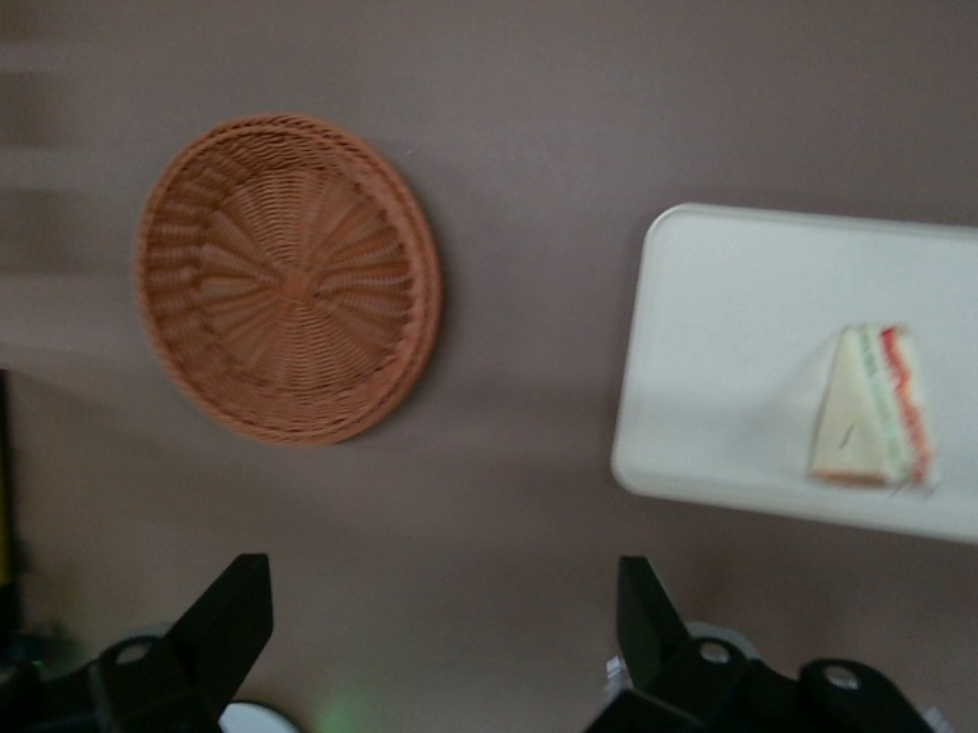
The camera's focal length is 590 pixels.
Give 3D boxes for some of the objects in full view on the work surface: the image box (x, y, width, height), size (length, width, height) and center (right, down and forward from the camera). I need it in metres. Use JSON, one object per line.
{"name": "brown wicker basket", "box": [136, 116, 306, 328], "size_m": [0.284, 0.283, 0.055], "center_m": [-0.182, -0.074, 0.554]}

